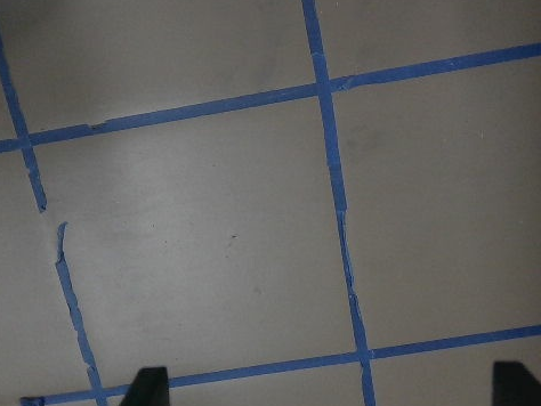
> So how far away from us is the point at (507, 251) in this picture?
43.6 centimeters
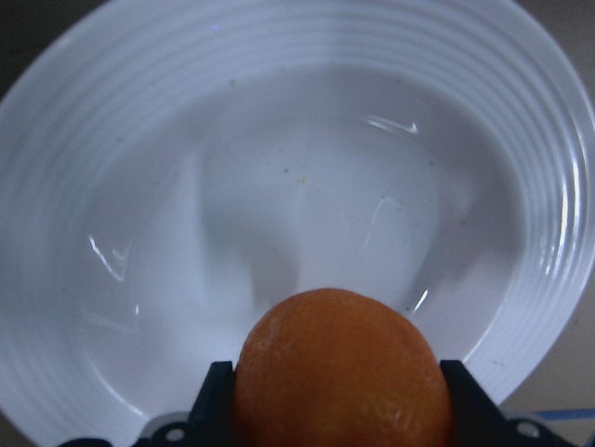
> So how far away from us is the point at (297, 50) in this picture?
12.4 centimeters
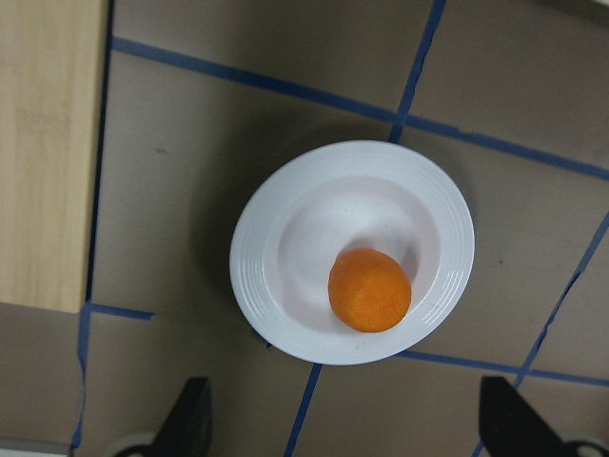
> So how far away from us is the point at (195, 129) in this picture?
38.4 centimeters
